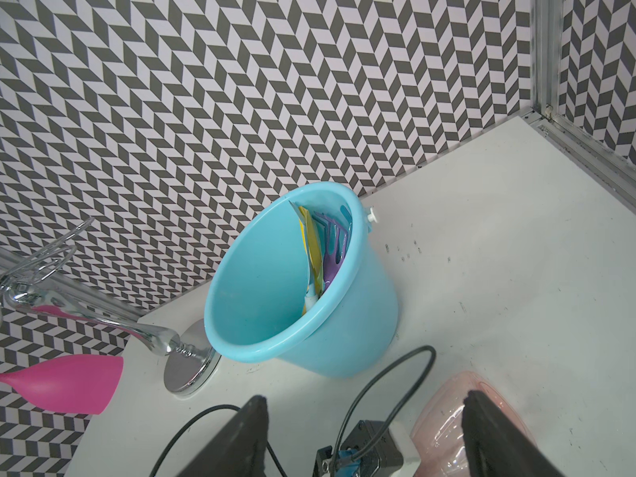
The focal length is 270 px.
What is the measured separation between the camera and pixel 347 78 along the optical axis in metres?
0.47

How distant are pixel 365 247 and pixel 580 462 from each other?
0.864ft

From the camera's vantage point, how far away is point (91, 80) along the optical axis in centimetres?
48.2

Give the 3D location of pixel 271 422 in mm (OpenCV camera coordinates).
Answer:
(-65, 252, 388)

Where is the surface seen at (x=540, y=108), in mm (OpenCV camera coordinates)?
(423, -232, 468)

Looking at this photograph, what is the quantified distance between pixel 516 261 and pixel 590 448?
0.20m

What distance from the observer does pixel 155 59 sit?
0.46 meters

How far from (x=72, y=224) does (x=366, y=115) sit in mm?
694

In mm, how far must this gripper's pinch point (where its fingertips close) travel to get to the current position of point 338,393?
304

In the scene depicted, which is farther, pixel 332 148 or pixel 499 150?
pixel 332 148

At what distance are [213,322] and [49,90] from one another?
47.8cm

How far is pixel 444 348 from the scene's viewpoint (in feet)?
1.04

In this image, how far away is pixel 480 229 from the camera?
15.27 inches

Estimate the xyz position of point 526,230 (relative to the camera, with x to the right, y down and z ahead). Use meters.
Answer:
(0.298, -0.011, 0.347)

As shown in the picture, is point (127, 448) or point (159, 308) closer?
point (127, 448)

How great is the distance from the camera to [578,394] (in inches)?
8.92

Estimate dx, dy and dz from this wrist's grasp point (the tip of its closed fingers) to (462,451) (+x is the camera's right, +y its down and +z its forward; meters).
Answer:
(0.129, 0.146, 0.153)

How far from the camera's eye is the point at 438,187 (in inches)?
18.93

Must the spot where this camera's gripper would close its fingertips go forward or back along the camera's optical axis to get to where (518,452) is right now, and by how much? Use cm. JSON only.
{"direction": "back", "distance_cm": 3.5}

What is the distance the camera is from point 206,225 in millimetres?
683

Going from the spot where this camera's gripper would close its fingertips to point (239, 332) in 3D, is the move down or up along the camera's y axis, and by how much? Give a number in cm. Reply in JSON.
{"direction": "down", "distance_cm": 5.1}

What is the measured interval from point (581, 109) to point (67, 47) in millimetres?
809

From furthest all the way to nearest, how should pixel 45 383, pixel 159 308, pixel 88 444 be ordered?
pixel 159 308 > pixel 88 444 > pixel 45 383

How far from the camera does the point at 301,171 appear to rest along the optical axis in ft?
1.94

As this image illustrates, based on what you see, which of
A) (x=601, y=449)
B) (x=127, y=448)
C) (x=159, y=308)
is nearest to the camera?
(x=601, y=449)

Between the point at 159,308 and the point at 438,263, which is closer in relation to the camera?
the point at 438,263

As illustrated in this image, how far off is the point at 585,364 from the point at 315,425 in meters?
0.32
